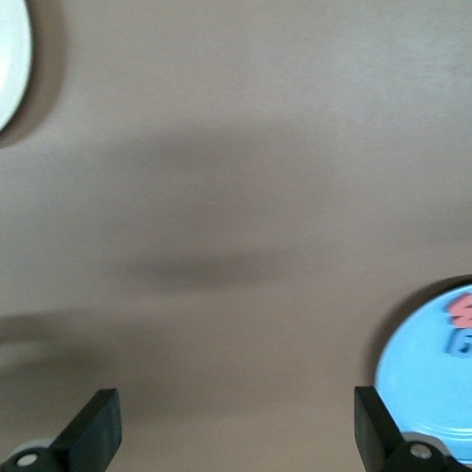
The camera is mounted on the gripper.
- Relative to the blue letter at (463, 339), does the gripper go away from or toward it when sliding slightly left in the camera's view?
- away from
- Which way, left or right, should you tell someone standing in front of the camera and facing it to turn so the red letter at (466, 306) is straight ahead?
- left
